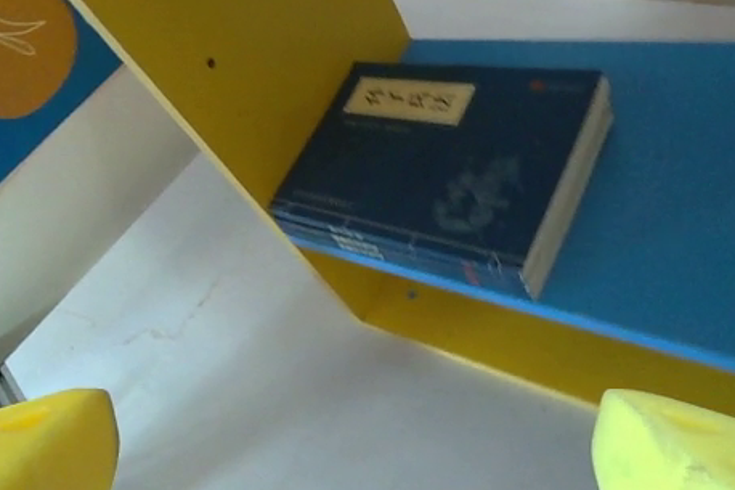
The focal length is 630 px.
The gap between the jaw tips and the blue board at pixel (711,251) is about 262 mm.
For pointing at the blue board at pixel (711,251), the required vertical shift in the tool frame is down.
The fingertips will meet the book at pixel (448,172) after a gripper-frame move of 55 mm to the right, 80 mm down and 264 mm forward.
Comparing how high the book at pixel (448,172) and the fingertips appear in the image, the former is higher.
